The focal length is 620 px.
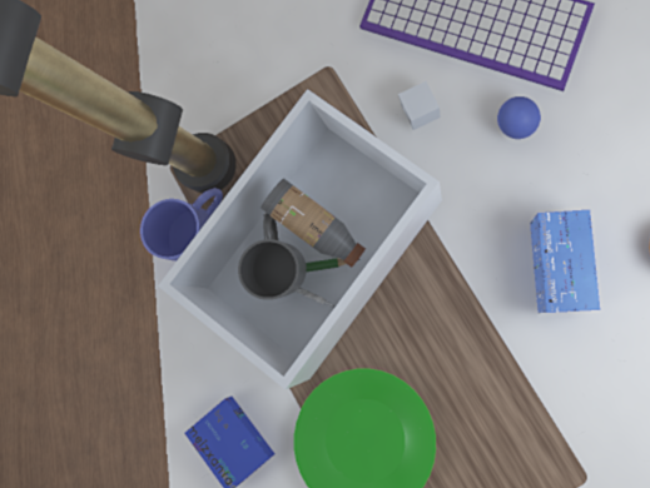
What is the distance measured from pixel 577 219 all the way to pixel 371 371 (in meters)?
0.325

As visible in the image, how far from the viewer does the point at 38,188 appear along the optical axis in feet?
5.712

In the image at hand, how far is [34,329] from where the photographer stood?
1695 mm

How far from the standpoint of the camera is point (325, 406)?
0.828 m

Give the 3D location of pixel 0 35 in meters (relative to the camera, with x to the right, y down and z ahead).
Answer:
(-0.246, -0.159, 0.499)

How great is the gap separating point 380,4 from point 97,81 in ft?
1.417

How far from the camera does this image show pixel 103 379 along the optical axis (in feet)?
5.379

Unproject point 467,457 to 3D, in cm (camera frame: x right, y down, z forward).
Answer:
(18.3, 27.4, 79.1)

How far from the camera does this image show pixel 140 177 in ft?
5.522

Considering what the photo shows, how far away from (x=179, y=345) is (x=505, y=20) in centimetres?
63.7

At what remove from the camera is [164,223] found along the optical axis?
889mm

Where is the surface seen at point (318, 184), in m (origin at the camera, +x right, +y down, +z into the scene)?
(-0.008, -0.083, 0.871)

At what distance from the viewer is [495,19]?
836 millimetres

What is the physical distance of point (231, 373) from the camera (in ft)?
2.863

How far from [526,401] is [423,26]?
0.525 m

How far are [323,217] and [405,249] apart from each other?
0.142 metres

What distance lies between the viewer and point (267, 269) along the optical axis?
83.7cm
